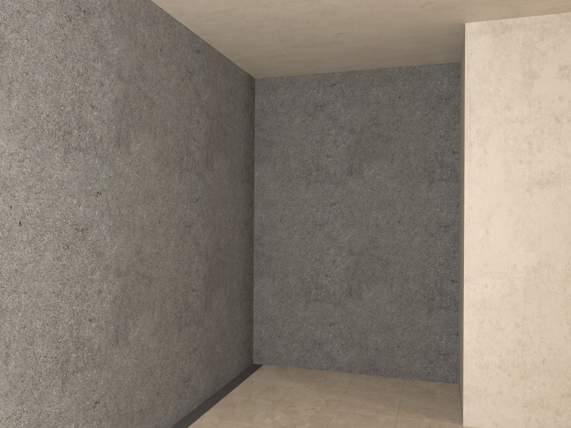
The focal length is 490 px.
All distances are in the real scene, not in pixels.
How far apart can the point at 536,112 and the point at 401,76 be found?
1.27 meters

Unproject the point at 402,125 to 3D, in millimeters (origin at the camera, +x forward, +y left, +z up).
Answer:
(3962, -940, 708)

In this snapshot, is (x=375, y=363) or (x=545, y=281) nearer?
(x=545, y=281)

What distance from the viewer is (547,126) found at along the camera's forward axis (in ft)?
9.62

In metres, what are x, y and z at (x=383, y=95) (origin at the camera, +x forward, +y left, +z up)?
(4.01, -0.80, 0.96)

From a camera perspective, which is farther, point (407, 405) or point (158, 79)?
point (407, 405)

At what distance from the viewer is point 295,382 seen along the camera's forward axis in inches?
151

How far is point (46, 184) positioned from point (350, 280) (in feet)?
8.63

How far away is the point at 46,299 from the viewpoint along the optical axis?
2054 mm

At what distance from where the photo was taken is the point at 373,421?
3.11 m

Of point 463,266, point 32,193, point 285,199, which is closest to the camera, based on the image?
point 32,193

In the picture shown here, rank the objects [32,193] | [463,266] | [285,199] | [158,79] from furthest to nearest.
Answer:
[285,199], [463,266], [158,79], [32,193]

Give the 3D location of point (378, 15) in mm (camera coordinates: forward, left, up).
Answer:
(2970, -558, 1191)

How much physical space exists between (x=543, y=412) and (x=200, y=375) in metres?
2.16

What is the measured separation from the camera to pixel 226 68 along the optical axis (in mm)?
3765

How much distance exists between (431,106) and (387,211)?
89 centimetres

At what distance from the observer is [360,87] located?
4.07 meters

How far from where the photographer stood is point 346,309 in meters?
4.09

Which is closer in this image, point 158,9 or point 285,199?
point 158,9

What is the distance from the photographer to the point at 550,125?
9.60ft

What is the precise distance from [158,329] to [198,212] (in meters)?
0.84

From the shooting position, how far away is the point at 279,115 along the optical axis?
4274 mm

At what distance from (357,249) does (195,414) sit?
5.82 feet
